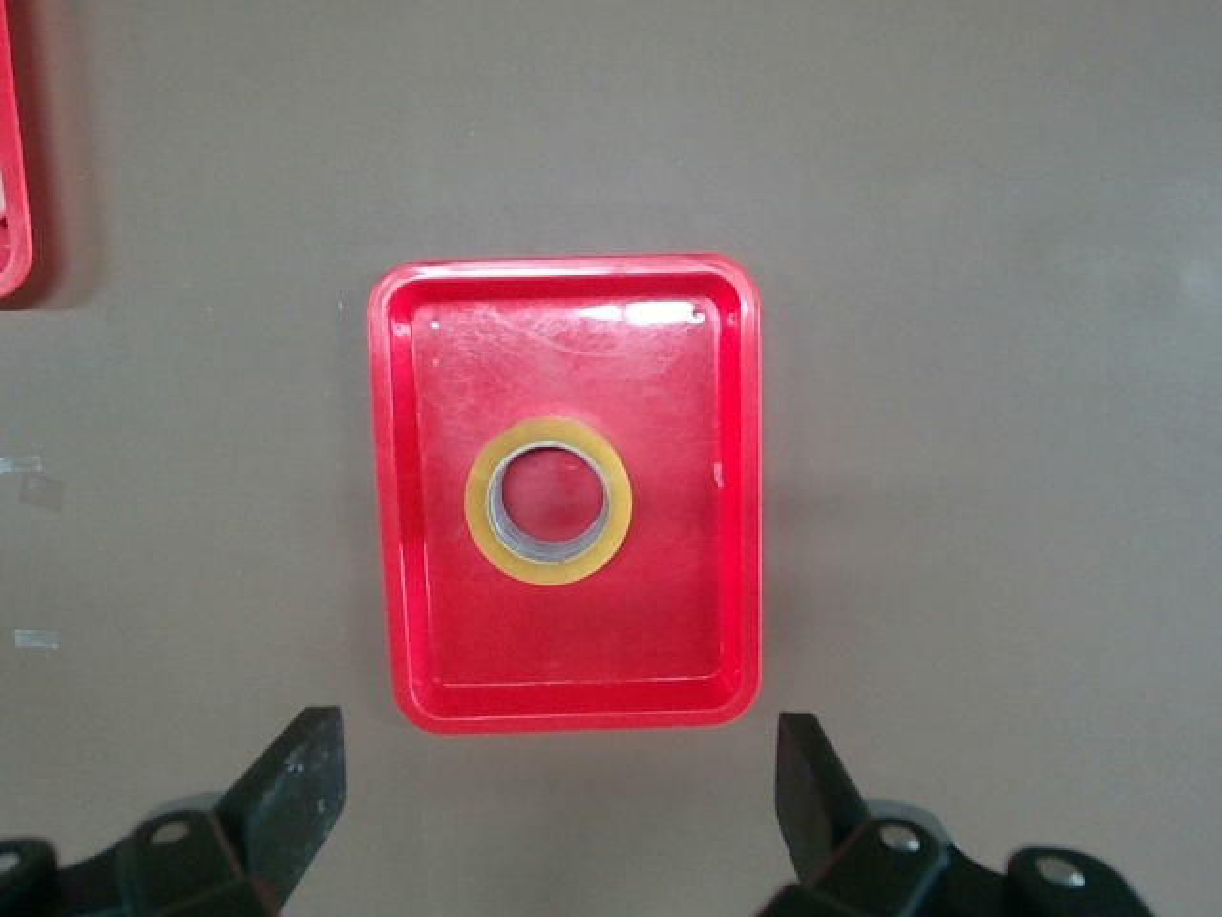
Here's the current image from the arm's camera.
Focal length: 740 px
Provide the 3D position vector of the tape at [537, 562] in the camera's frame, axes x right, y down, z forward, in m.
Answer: (-0.053, 0.068, 0.499)
